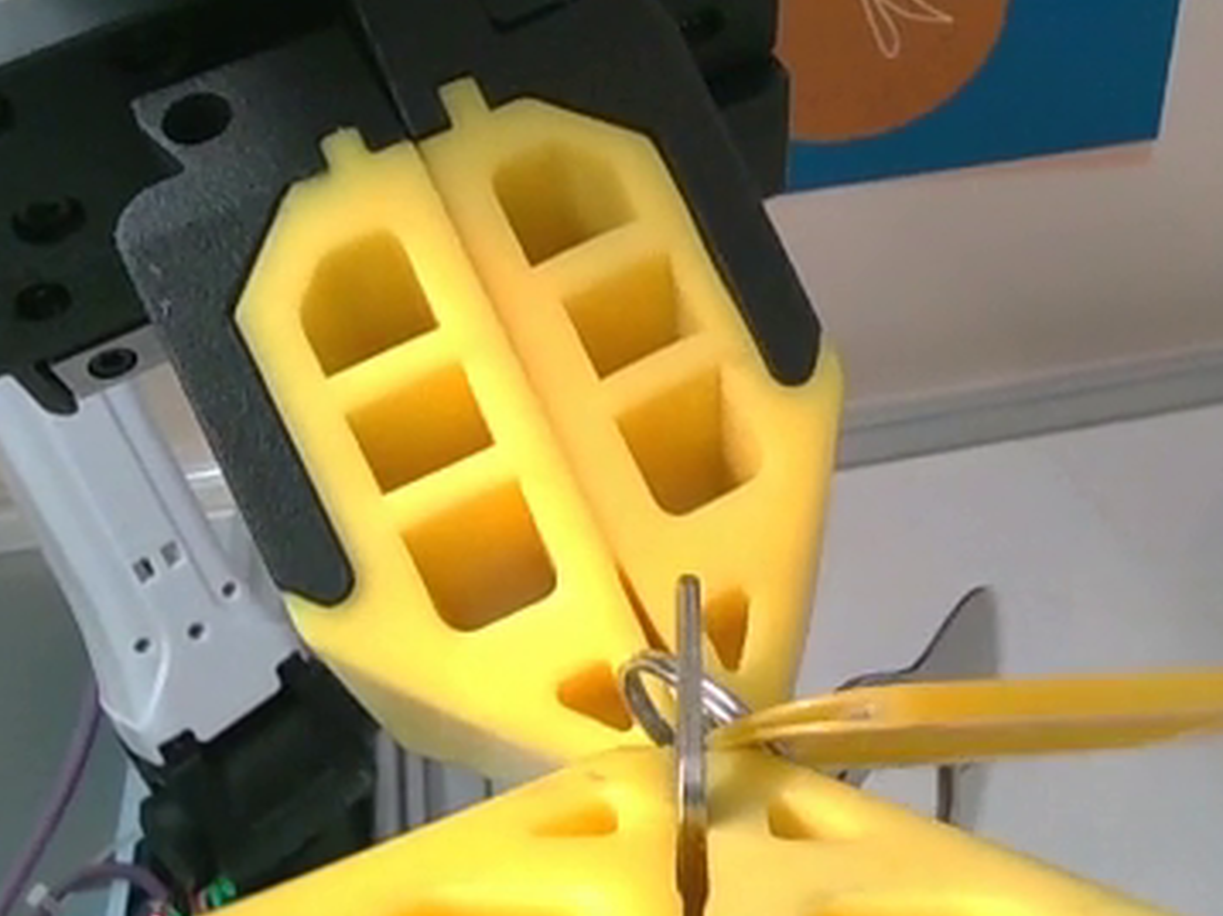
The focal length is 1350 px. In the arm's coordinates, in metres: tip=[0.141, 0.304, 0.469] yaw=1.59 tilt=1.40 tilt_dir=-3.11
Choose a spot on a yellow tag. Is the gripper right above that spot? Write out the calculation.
Yellow tag: pixel (804, 733)
Spot straight below the gripper: below the picture
Error right in the picture ≈ 0.008 m
Error up in the picture ≈ 0.010 m
Picture right, in the arm's axes = (cos(yaw), sin(yaw)) = (cos(1.59), sin(1.59)) = (-0.019, 1.000)
Picture up, in the arm's axes = (-sin(yaw), cos(yaw)) = (-1.000, -0.019)
Move = error right · picture right + error up · picture up = 0.008 · (-0.019, 1.000) + 0.010 · (-1.000, -0.019) = (-0.010, 0.008) m
New position = tip + move = (0.141, 0.304) + (-0.010, 0.008) = (0.131, 0.312) m
Length of the move = √((-0.010)² + 0.008²) = 0.013 m
Lined up (within 0.02 m)? 0.013 < 0.02, so yes
